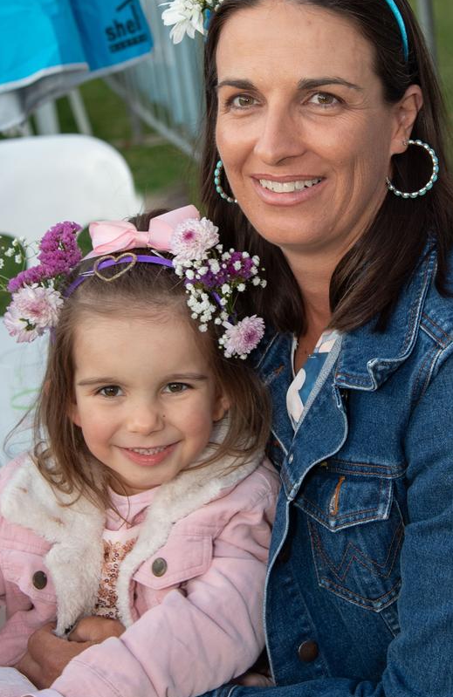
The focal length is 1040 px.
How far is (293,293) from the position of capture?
2.16 metres

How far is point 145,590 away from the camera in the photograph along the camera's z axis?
2.00m

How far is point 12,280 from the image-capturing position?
2.06m

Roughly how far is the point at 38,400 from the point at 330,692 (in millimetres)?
866

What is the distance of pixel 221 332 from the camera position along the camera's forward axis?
6.66 feet

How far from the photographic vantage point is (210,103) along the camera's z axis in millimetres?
2172

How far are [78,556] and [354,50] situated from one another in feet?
3.54

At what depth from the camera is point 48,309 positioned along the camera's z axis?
204cm

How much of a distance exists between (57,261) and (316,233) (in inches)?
21.6

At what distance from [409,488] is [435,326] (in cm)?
27

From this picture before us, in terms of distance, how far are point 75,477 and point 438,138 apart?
98cm

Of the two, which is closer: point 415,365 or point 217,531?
point 415,365

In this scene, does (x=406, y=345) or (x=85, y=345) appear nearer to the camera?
(x=406, y=345)

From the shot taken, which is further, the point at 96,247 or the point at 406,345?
the point at 96,247

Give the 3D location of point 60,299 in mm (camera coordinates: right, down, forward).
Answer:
(-330, -97, 2076)

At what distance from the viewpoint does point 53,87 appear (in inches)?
142

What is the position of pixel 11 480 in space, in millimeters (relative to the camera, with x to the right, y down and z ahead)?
(-435, 267, 2121)

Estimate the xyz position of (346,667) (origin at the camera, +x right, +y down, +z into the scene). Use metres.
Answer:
(0.22, 0.60, 1.95)

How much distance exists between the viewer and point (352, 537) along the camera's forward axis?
6.03 ft

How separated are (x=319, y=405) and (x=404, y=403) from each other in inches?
8.4

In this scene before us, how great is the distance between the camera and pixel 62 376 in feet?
6.94
